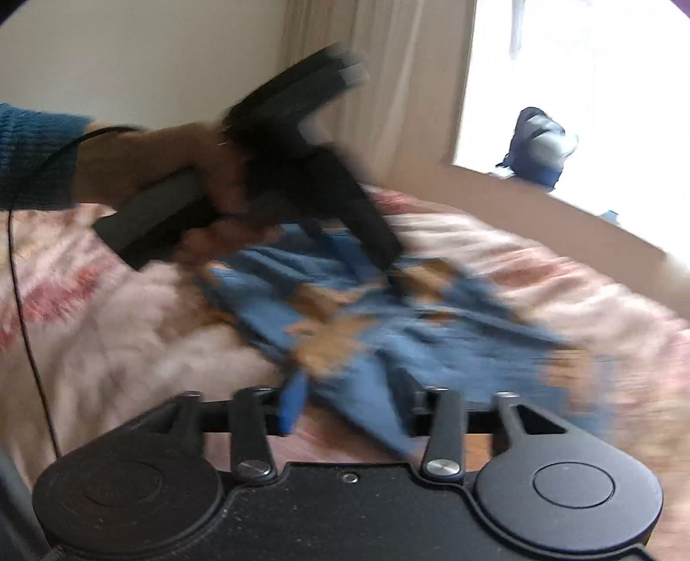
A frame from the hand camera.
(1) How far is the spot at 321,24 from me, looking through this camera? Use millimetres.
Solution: About 1683 millimetres from the camera.
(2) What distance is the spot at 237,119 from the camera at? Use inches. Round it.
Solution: That's 6 inches.
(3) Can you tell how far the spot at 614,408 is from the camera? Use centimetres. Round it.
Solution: It's 19 centimetres away.
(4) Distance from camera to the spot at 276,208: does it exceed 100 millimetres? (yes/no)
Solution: Yes
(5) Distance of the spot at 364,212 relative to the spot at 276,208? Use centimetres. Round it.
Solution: About 6 centimetres apart.
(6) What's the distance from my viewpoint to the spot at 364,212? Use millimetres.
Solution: Close to 187 millimetres.
